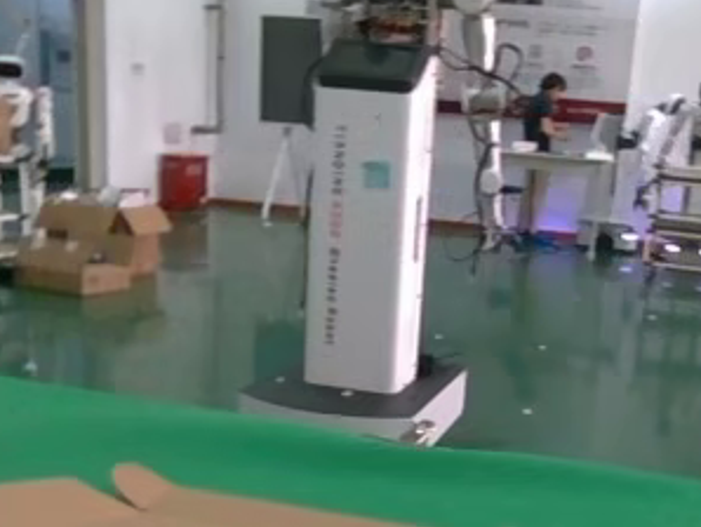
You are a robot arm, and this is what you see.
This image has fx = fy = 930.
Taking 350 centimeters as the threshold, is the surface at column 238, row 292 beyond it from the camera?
yes
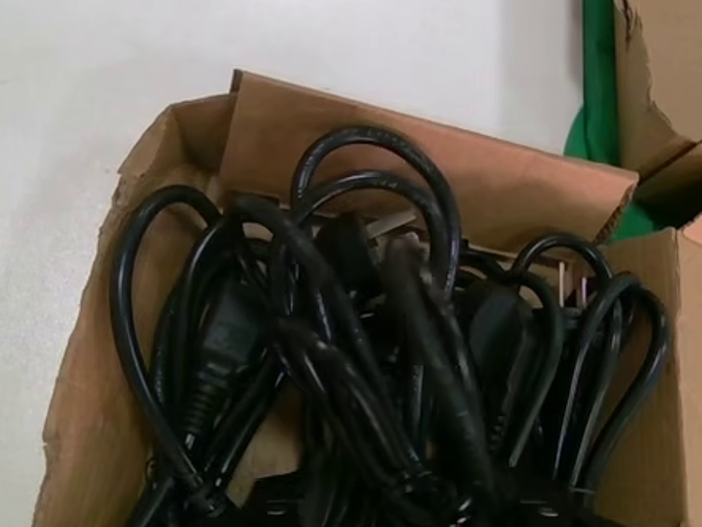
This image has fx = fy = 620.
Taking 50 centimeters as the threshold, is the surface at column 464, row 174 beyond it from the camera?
no
